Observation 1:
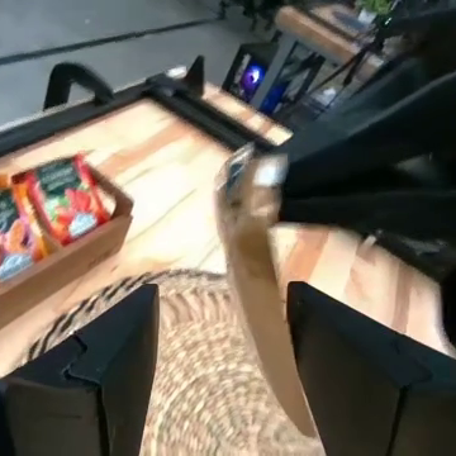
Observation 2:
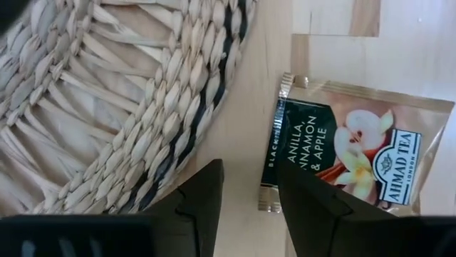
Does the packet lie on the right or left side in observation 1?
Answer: left
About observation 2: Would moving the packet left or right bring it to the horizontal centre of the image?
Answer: left
